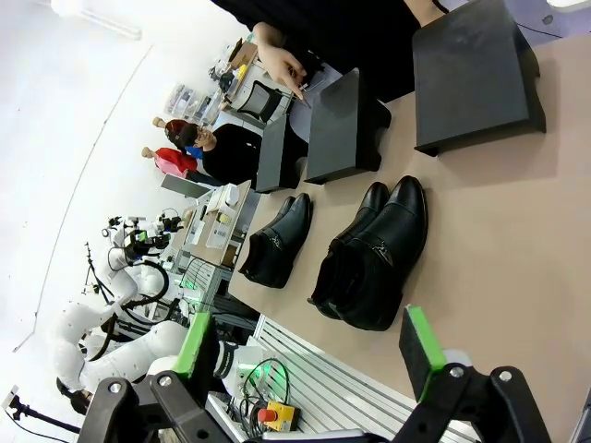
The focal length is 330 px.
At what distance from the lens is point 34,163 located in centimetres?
393.7

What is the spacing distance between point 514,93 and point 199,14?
5.90 metres

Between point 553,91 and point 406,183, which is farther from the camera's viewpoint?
point 406,183

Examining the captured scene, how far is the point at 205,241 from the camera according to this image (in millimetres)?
2568

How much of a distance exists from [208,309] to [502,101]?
208.6 cm

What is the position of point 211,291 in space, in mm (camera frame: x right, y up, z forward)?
(-563, -416, 2135)

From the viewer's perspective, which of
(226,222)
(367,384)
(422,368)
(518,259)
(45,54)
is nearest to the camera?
(422,368)

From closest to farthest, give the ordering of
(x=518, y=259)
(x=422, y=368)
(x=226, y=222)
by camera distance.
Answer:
(x=422, y=368), (x=518, y=259), (x=226, y=222)

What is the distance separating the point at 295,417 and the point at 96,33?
251.18 inches

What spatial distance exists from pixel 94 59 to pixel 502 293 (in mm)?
6235

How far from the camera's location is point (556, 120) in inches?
14.27

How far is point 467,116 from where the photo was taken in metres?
0.44

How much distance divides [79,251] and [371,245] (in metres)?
5.12

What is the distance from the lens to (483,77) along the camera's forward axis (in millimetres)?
409

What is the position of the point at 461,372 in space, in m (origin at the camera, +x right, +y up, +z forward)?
(0.056, -0.049, 0.097)

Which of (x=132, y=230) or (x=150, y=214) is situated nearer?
(x=132, y=230)

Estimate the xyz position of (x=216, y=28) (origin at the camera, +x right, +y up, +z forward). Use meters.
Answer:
(-1.407, 3.530, 5.059)

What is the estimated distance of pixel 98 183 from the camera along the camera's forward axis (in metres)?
4.56

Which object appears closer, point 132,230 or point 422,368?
point 422,368

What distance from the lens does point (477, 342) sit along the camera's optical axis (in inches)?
14.79

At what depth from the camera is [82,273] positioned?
170.00 inches

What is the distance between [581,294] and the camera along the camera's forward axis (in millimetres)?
274

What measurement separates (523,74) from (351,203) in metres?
0.48
